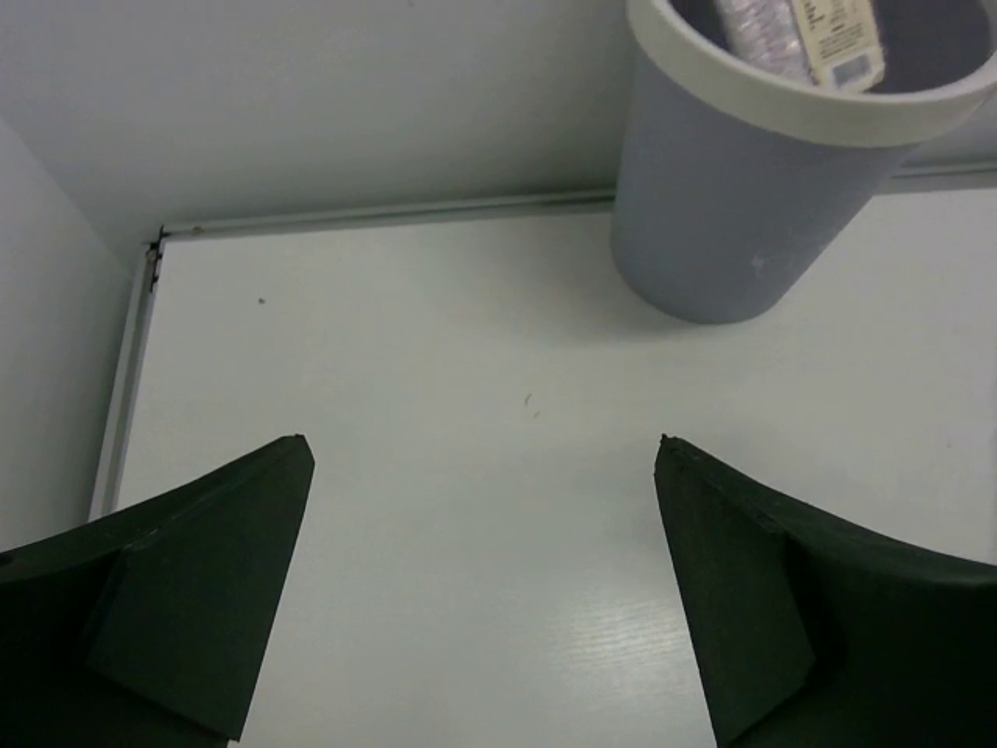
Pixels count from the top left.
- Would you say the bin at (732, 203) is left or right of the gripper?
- right
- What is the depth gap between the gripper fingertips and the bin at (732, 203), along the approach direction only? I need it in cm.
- 30.0 cm
